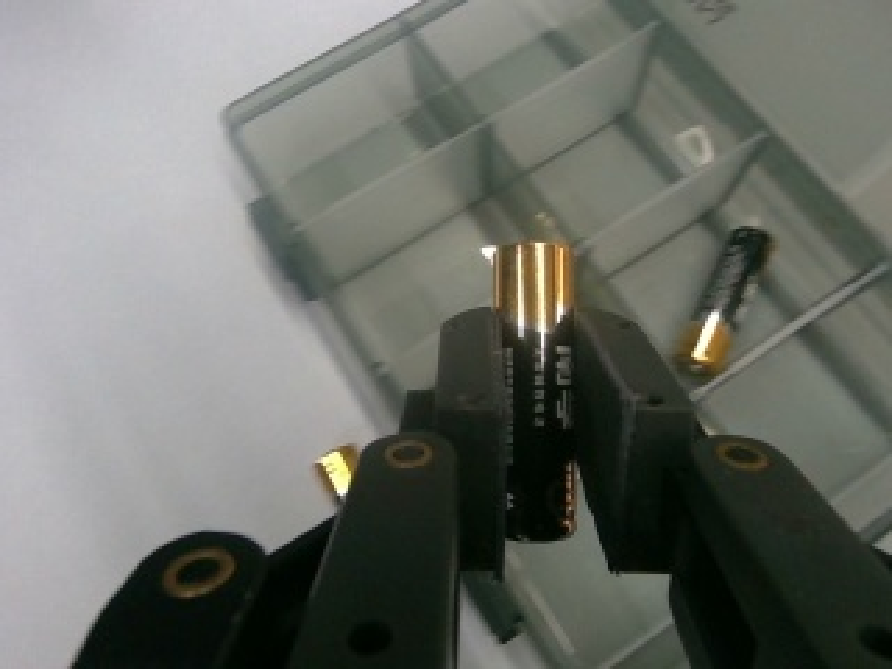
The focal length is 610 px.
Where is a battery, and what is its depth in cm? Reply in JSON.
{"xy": [531, 263], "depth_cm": 11.2}
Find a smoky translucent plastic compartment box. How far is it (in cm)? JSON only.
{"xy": [625, 126], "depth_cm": 21.7}
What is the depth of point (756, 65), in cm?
22.1
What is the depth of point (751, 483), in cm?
6.5
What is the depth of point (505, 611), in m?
0.143
